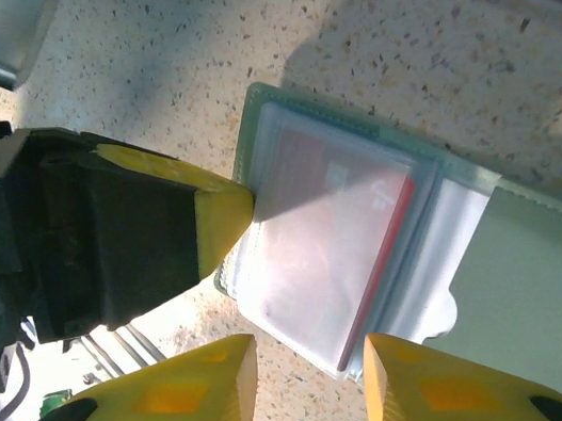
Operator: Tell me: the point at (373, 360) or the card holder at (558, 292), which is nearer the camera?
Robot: Checking the point at (373, 360) against the card holder at (558, 292), the one with less depth is the point at (373, 360).
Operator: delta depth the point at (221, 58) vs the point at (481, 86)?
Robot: From the camera, the point at (221, 58) is more distant than the point at (481, 86) by 6 cm.
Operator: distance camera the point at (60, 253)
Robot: The camera is separated from the point at (60, 253) by 14 cm.
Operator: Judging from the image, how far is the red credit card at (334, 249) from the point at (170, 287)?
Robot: Taking depth into account, the red credit card at (334, 249) and the point at (170, 287) are 6 cm apart.
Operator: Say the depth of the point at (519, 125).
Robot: The camera's distance to the point at (519, 125) comes out to 12 cm.
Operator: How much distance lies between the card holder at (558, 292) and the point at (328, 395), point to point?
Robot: The 3D distance between the card holder at (558, 292) and the point at (328, 395) comes to 11 cm.
